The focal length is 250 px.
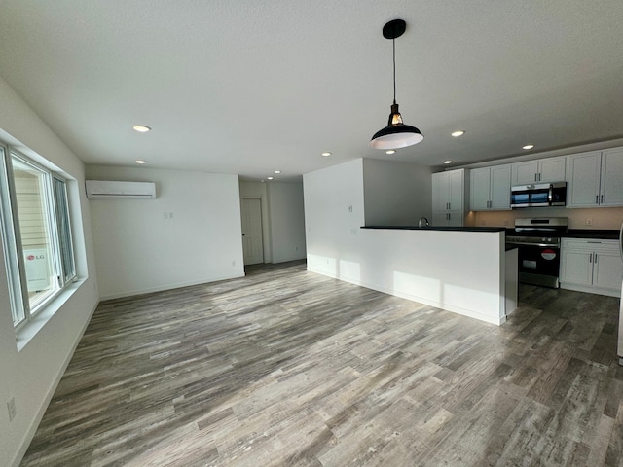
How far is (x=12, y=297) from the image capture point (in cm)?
192

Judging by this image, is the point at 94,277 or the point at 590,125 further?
the point at 94,277

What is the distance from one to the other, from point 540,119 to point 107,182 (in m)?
6.71

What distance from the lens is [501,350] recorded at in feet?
8.39

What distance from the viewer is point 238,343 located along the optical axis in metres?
2.95

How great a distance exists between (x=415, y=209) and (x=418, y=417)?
4728mm

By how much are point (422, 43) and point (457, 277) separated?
3049 millimetres

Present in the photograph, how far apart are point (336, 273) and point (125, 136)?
452 cm

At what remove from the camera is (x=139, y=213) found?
504 centimetres

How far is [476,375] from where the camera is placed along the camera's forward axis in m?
2.21

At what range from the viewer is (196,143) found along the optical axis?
139 inches

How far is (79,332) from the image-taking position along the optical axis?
3.16 m

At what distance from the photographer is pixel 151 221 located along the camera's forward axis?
517 centimetres

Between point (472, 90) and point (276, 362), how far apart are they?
318 cm

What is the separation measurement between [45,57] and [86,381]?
2.68m

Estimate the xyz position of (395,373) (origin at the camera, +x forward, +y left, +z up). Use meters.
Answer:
(2.28, -0.77, -1.28)

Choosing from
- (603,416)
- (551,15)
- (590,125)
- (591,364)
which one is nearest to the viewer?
(551,15)

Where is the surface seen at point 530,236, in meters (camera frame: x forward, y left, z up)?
(4.64, -4.09, -0.06)

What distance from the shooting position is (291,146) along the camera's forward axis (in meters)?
3.84

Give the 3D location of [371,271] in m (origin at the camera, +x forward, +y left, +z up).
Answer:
(4.90, -1.18, -0.76)

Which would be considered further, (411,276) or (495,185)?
(495,185)

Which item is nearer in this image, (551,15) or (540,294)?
(551,15)

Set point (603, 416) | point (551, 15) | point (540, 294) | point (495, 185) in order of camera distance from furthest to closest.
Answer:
point (495, 185) > point (540, 294) > point (603, 416) > point (551, 15)
